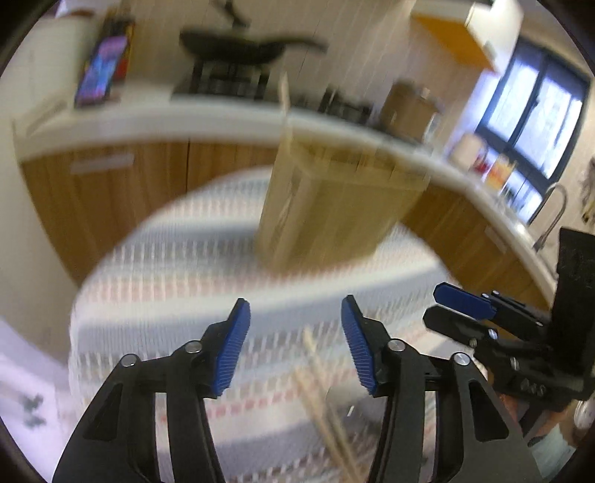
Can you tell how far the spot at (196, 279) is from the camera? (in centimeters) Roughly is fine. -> 24 centimeters
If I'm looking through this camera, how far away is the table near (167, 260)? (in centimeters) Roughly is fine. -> 24 centimeters
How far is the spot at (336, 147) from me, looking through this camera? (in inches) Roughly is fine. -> 9 inches
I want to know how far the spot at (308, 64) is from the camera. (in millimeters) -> 738 millimeters
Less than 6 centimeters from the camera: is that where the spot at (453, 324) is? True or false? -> false
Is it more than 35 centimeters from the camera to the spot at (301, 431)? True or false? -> false
